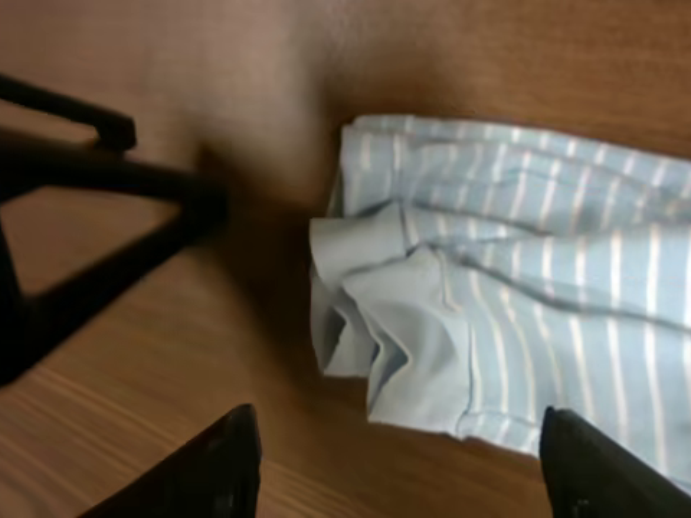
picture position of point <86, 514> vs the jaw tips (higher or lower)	lower
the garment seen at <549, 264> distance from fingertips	7.3 cm
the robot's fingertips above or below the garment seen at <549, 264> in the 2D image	below
